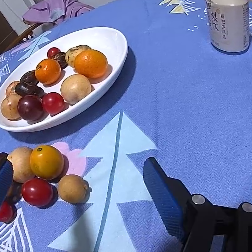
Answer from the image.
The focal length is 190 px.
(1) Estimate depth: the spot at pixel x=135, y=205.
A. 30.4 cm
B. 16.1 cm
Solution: B
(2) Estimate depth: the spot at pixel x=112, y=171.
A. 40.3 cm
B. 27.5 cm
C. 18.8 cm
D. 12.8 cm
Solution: C
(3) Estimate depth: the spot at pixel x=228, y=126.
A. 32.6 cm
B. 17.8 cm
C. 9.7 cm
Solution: B
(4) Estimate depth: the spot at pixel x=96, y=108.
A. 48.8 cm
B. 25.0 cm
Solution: B
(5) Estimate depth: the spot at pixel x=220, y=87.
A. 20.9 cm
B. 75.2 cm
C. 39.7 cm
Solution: A
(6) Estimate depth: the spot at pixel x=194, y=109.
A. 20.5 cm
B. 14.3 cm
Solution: A
